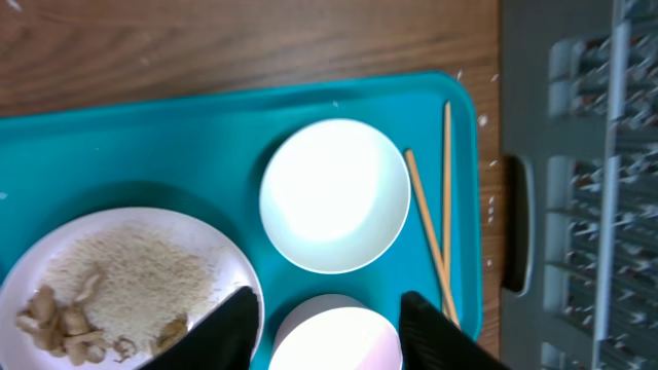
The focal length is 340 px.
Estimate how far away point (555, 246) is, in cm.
30.8
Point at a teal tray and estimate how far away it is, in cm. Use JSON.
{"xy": [175, 153], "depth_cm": 26.0}
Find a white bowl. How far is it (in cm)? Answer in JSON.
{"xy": [334, 188], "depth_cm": 29.8}
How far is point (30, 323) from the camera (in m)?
0.24
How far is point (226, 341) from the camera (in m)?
0.07
